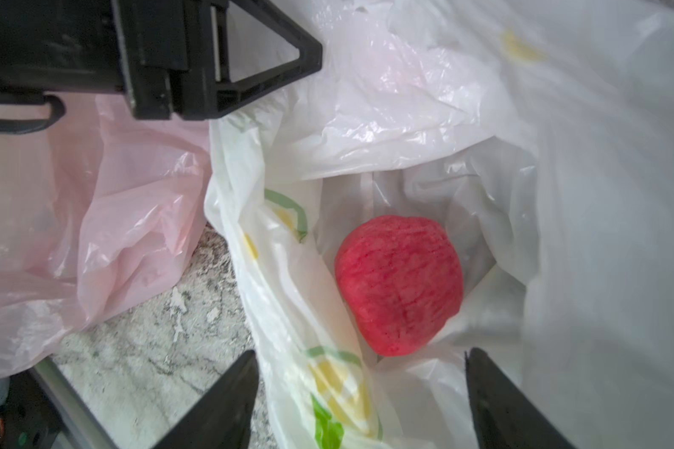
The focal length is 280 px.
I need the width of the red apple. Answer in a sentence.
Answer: A grasp on the red apple requires a jaw opening of about 2.6 inches.
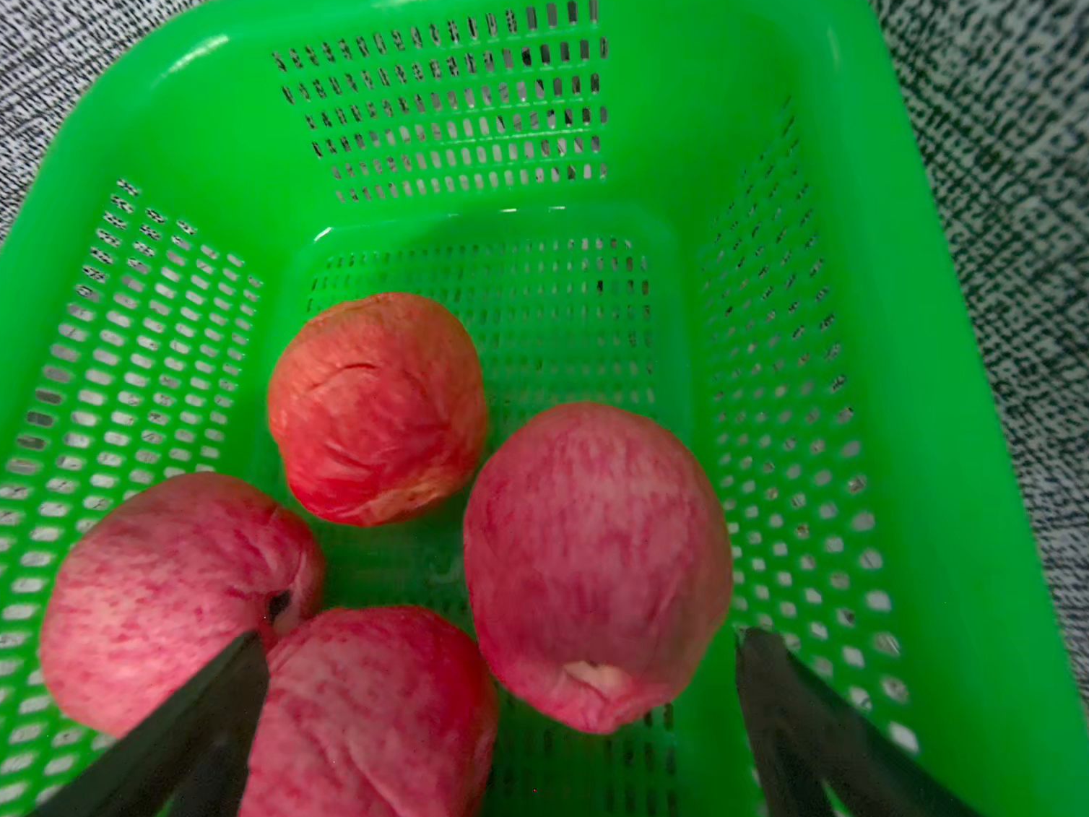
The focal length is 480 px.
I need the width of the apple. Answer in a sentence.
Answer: A grasp on the apple requires a jaw opening of about 2.7 inches.
